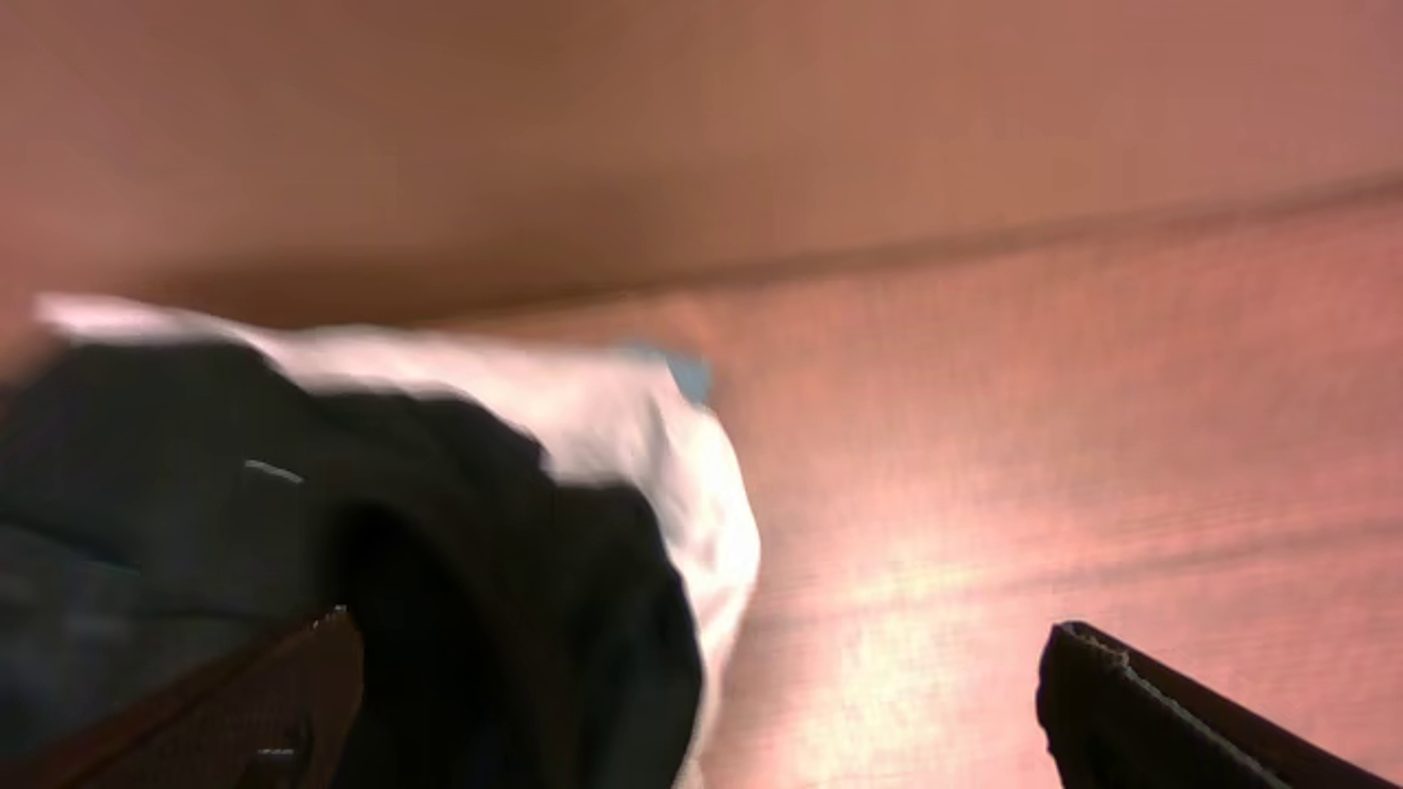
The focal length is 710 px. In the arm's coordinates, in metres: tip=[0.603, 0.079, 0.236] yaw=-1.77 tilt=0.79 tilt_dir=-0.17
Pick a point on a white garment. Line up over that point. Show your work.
White garment: pixel (597, 402)
Going straight down, the gripper lands at: (713, 645)
Gap right in the picture: about -0.039 m
Gap up in the picture: about 0.079 m
Picture right, in the arm's axes = (cos(yaw), sin(yaw)) = (cos(-1.77), sin(-1.77)) = (-0.198, -0.980)
Picture up, in the arm's axes = (-sin(yaw), cos(yaw)) = (0.980, -0.198)
Move = gap right * picture right + gap up * picture up = -0.039 * (-0.198, -0.980) + 0.079 * (0.980, -0.198) = (0.085, 0.023) m
New position = tip + move = (0.603, 0.079) + (0.085, 0.023) = (0.688, 0.102) m
Distance to move = sqrt(0.085^2 + 0.023^2) = 0.088 m
Lined up before the move (within 0.02 m)? 0.088 >= 0.02, so no
